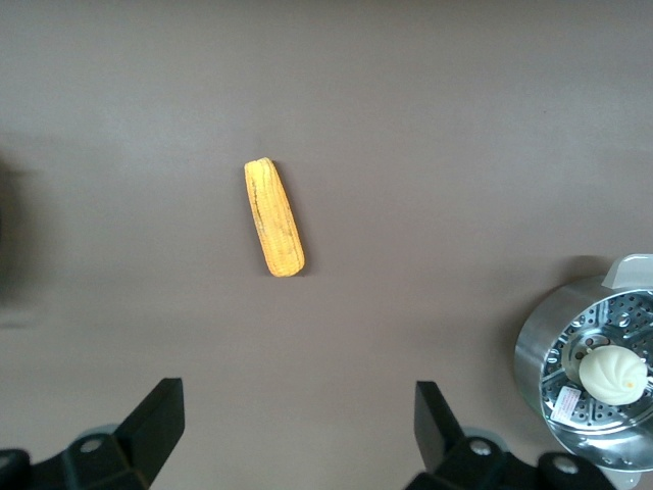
Prompt: Align with the corn: left or right?
Response: Left.

Prompt: How much reach is still needed along the approach axis to get level with the corn? [centimeters]
Response: 34.6 centimetres.

